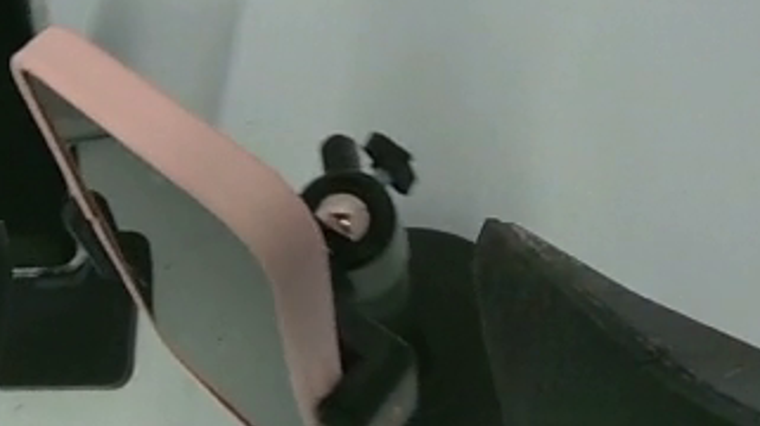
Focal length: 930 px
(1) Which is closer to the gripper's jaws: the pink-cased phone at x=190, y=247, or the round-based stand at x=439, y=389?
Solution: the pink-cased phone
